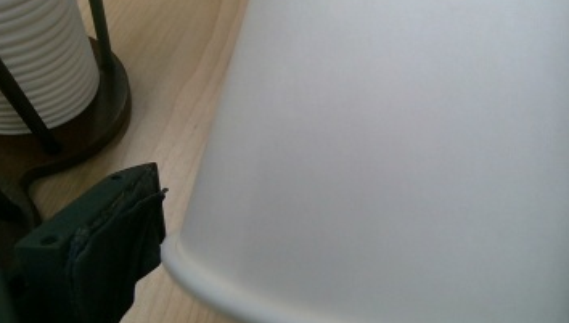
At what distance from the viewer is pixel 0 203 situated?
0.152 meters

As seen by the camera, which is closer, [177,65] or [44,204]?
[44,204]

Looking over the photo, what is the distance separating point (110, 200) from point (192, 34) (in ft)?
0.742

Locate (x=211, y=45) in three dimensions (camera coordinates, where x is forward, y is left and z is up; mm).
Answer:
(266, 55, 87)

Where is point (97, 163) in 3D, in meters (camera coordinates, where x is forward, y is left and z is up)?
(0.197, 0.105, -0.001)

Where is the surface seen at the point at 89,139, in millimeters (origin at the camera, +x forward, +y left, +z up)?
(193, 107, 12)

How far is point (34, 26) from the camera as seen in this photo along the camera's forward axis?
149 millimetres

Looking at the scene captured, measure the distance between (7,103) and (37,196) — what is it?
48mm

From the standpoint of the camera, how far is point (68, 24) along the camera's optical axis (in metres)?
0.167

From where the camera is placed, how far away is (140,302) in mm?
164

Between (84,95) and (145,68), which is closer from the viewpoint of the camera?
(84,95)

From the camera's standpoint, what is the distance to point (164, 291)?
0.554ft

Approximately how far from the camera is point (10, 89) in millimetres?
144

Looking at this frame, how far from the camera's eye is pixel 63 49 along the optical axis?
168 millimetres

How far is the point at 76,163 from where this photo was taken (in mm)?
190

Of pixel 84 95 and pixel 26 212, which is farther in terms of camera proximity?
pixel 84 95

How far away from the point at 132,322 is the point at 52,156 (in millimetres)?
94

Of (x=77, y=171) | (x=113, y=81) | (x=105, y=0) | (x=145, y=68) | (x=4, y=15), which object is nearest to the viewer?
(x=4, y=15)

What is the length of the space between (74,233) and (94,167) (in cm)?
15.1

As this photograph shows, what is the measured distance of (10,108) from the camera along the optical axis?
168mm

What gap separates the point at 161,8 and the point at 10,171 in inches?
6.53

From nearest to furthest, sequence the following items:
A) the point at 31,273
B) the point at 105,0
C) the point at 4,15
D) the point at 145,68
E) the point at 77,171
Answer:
the point at 31,273 → the point at 4,15 → the point at 77,171 → the point at 145,68 → the point at 105,0
